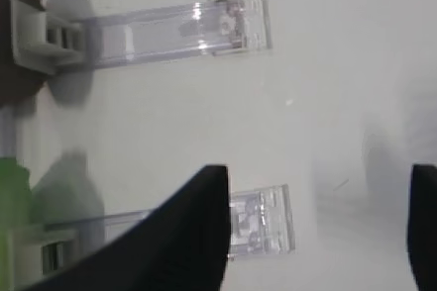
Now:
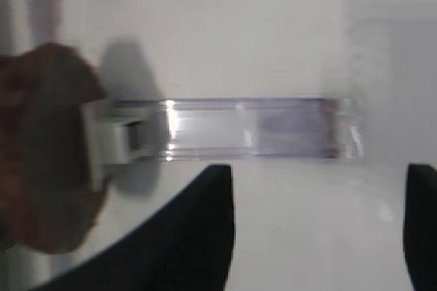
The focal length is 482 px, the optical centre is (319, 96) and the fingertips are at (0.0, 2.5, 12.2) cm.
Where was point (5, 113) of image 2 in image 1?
out of view
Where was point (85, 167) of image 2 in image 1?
[9, 43]
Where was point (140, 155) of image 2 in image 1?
[71, 60]
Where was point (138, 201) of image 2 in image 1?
[72, 108]
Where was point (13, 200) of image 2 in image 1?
out of view
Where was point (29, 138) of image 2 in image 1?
out of view
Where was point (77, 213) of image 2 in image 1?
[9, 80]
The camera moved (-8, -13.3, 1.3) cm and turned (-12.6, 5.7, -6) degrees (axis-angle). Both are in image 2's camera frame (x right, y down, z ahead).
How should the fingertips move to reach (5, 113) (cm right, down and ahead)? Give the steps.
Match in image 1: out of view, so can't triangulate
Estimated depth: about 17.3 cm
Right of the camera = (x - centre x) * depth / focal length = (5 - 319) * 17.3 / 482 = -11.3 cm
Down from the camera = (y - centre y) * depth / focal length = (113 - 96) * 17.3 / 482 = 0.6 cm
From the fingertips = (right, down, depth) - fingertips = (-11.3, 0.6, 17.3) - (0.0, 2.5, 12.2) = (-11.3, -1.9, 5.1) cm
Between the fingers? no
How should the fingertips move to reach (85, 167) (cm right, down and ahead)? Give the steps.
Match in image 1: (9, 43)
Lens distortion: small
Corrected for the turn = (9, 43) rotated by (12.6, -5.7, 6) degrees = (-72, -118)
Disparity in y = -118 - 167 = -285 px
Pixels from centre = -118 - 96 = -214 px
Depth = (focal length * move down - pixels from centre * move ahead) / disparity = (482 * (-13.3) - (-214) * 1.3) / (-285) = (-6410.6 - (-278.2)) / (-285) = -6132.4 / (-285) = 21.5 cm
Right of the camera: about -10.3 cm
Down from the camera: about 3.1 cm
From the fingertips = (right, down, depth) - fingertips = (-10.3, 3.1, 21.5) - (0.0, 2.5, 12.2) = (-10.3, 0.6, 9.3) cm
Between the fingers? no
